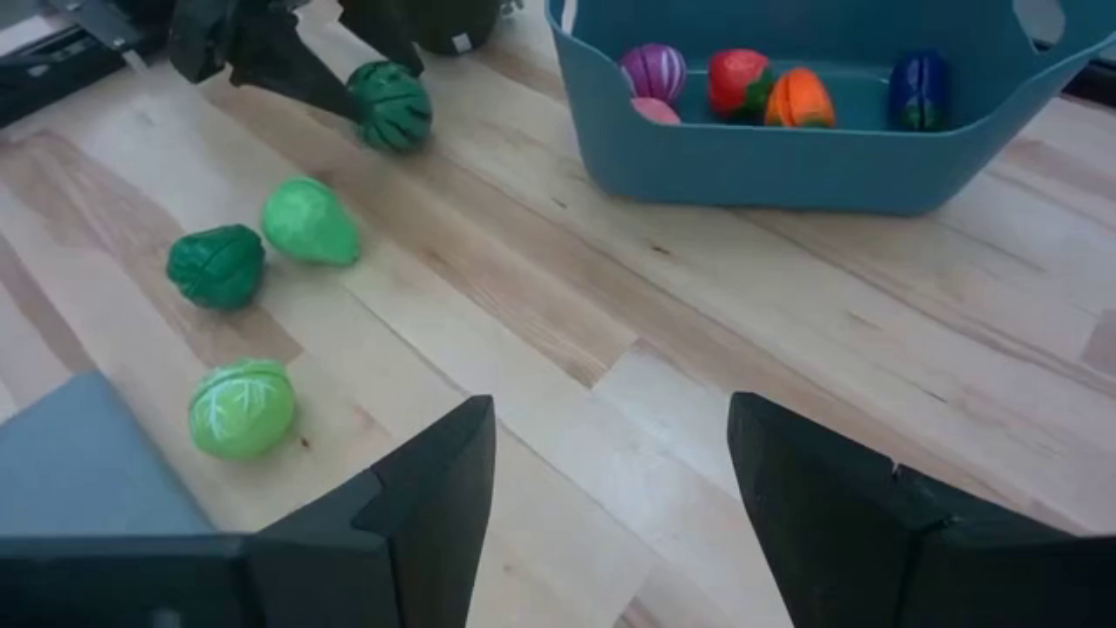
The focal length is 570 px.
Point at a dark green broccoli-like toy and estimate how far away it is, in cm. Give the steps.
Location: (215, 260)
Endpoints: (215, 229), (215, 307)
Size in pixels = 307 − 229 = 78 px
True size ≈ 4.7 cm
Depth = focal length × true size / size in pixels = 570 × 4.7 / 78 = 34.3 cm
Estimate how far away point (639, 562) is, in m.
0.256
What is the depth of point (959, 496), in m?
0.065
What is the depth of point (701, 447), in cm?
28.4
